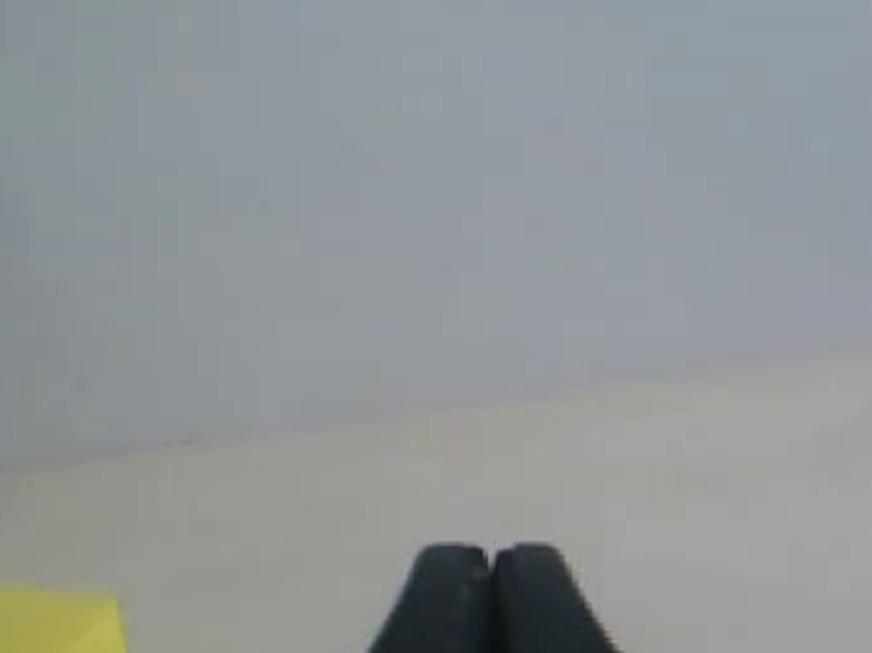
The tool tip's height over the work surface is 24 centimetres.
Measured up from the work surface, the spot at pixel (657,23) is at 21 centimetres.
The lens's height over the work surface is 31 centimetres.
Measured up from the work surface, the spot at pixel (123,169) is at 16 centimetres.
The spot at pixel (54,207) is 15 centimetres above the work surface.
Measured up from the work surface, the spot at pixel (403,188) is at 14 centimetres.
